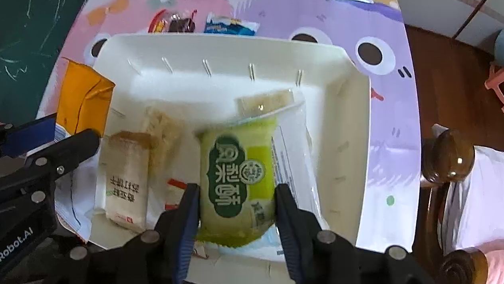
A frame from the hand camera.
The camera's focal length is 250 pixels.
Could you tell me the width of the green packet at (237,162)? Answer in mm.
Probably around 35 millimetres.
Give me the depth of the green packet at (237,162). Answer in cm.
11.6 centimetres from the camera.
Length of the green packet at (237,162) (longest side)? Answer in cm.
That's around 6.0 centimetres.
